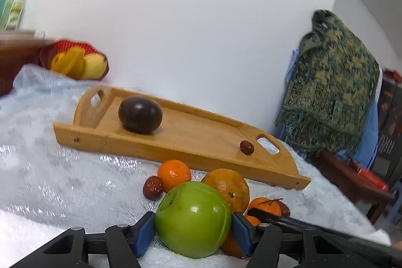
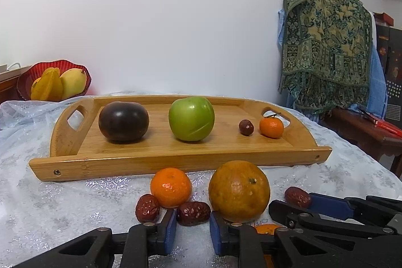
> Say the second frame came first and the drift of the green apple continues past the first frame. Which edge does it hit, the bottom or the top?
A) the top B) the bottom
B
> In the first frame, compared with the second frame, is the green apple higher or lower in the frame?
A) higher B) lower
B
